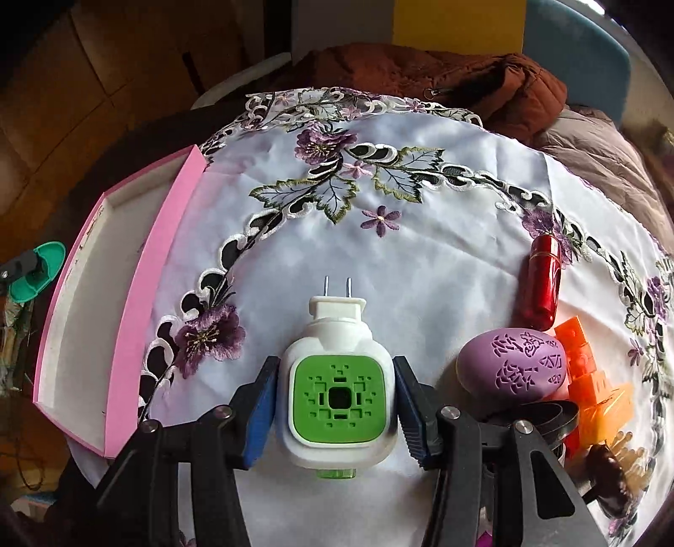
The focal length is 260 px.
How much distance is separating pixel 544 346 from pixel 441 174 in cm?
16.1

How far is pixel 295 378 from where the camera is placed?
0.307ft

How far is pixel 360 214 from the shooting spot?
0.587 feet

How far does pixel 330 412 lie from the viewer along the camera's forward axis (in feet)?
0.289

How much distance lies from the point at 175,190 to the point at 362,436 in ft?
0.783

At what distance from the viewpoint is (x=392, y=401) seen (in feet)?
0.303

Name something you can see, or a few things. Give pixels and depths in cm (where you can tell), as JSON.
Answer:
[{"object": "white tablecloth", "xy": [421, 269], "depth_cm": 15.7}, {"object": "mauve duvet", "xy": [607, 160]}, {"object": "glossy red tube", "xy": [544, 286], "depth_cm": 12.6}, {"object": "black cap", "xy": [544, 415]}]

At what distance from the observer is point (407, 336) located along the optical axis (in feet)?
0.461

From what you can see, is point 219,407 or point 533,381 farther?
point 533,381

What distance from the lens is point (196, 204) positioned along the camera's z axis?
212 millimetres

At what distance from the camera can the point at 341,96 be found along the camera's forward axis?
25.7 centimetres

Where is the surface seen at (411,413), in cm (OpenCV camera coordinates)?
(2.6, 4.1, 8.0)

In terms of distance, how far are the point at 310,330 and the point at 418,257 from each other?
0.092 m

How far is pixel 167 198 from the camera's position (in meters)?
0.179

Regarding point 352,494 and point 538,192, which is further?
point 538,192

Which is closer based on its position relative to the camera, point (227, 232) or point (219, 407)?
point (219, 407)

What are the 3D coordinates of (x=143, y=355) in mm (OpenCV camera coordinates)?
(-140, 45, 148)

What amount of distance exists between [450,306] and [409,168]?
0.419ft
